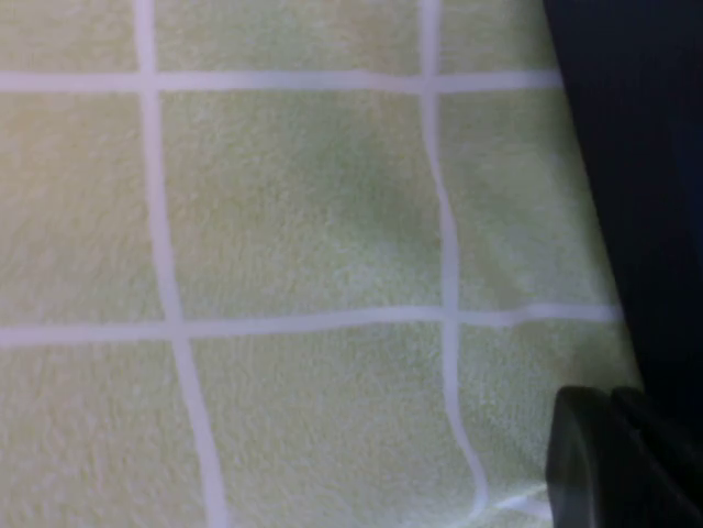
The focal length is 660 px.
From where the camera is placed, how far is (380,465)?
0.409 feet

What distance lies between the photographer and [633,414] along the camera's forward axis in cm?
10.0

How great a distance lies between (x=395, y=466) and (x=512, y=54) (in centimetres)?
7.9

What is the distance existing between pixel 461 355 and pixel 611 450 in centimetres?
3.9

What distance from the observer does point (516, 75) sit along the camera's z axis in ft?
0.404

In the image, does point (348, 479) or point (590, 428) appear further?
point (348, 479)

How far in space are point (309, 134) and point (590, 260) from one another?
0.186 ft

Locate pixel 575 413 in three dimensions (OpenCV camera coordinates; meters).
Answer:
(0.035, 0.021, 0.102)

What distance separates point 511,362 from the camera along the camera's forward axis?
0.406 feet

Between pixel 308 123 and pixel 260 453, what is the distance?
61 millimetres

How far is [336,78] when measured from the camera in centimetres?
12.0

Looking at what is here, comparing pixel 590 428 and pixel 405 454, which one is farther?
pixel 405 454

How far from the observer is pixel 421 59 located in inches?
4.79

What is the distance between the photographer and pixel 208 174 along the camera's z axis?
120mm

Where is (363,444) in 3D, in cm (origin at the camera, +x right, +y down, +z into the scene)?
(0.3, 3.2, 12.4)

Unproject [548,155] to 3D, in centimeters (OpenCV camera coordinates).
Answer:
(3.7, -2.2, 12.4)

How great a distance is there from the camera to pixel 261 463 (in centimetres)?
12.4

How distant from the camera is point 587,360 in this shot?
12.3 cm

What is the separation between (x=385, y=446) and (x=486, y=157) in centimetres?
5.7
